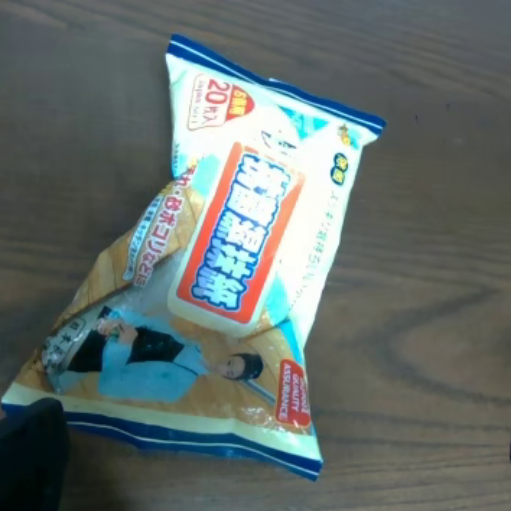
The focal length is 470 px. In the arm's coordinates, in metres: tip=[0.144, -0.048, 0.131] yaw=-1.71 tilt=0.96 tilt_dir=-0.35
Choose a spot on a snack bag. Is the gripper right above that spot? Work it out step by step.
Snack bag: pixel (166, 363)
Spot straight below the gripper: (196, 468)
Error right in the image ≈ -0.021 m
Error up in the image ≈ 0.040 m
Image right, in the arm's axes = (cos(yaw), sin(yaw)) = (cos(-1.71), sin(-1.71)) = (-0.139, -0.990)
Image up, in the arm's axes = (-sin(yaw), cos(yaw)) = (0.990, -0.139)
Move = error right × image right + error up × image up = -0.021 × (-0.139, -0.990) + 0.040 × (0.990, -0.139) = (0.043, 0.015) m
New position = tip + move = (0.144, -0.048) + (0.043, 0.015) = (0.187, -0.033) m
Length of the move = √(0.043² + 0.015²) = 0.046 m
Lined up (within 0.02 m)? 0.046 ≥ 0.02, so no
